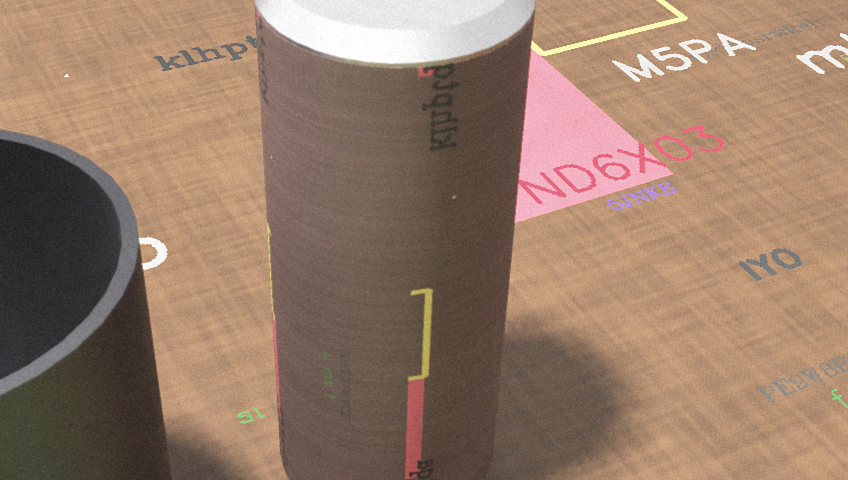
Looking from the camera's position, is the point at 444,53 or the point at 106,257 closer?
the point at 444,53

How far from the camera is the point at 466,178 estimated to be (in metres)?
0.245

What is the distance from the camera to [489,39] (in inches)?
9.05

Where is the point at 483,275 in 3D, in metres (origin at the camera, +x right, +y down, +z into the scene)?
(0.012, 0.007, 0.265)

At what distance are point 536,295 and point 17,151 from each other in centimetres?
16.7

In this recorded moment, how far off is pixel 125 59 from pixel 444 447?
0.241 m

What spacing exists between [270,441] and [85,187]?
0.101m

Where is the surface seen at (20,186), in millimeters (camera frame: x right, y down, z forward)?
(-82, -11, 264)

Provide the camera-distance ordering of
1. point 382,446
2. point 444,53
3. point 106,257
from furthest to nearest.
point 382,446
point 106,257
point 444,53

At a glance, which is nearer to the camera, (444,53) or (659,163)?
(444,53)

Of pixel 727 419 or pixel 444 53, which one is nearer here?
pixel 444 53

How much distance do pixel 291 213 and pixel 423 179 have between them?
0.031 meters

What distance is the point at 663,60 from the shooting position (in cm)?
48.2

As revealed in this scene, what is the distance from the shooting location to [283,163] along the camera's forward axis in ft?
0.820

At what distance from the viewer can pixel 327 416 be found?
11.19 inches

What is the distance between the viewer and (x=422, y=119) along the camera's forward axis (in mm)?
232

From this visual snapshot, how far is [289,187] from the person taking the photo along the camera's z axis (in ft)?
0.827

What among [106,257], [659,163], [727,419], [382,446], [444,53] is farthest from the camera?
[659,163]

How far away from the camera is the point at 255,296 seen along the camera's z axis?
0.372m

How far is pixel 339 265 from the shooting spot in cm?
25.5

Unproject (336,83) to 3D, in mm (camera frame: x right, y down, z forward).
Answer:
(-15, -28, 229)

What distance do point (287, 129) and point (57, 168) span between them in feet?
0.161

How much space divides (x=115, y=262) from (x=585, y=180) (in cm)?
20.2
